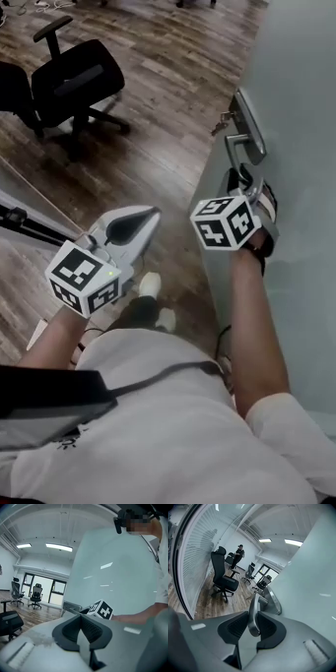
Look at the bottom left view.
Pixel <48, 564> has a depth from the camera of 232 cm.
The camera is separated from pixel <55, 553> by 222 cm.
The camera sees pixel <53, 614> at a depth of 169 cm.
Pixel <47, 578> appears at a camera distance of 254 cm.
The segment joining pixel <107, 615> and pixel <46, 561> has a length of 354 cm.
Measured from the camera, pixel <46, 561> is 225 cm away.
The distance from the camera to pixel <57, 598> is 271 cm.
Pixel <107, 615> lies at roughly 15 cm from the camera.
